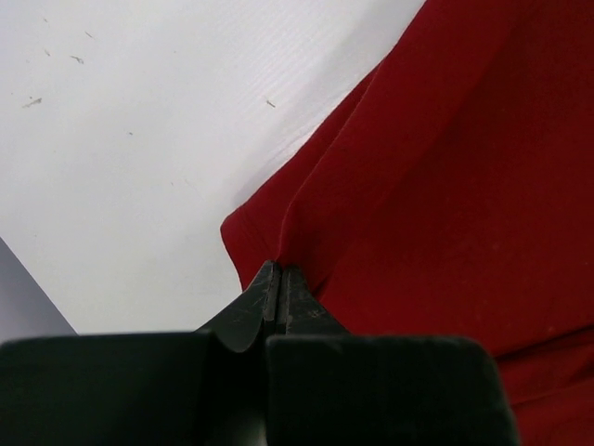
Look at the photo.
The photo places the spot at [168, 181] at a depth of 10.2 inches.
The segment joining the spot at [284, 163] and the spot at [168, 181] has a length of 3.5 inches.
The estimated distance from the spot at [573, 426] to the spot at [408, 82] is 8.7 inches.
By my estimate, the spot at [284, 163] is 9.1 inches from the camera.
Comparing how far the spot at [573, 426] and the spot at [442, 98] are from the camera, the farther is the spot at [573, 426].
When the spot at [408, 82] and the spot at [156, 314] are compared by distance to the camera, the closer is the spot at [408, 82].
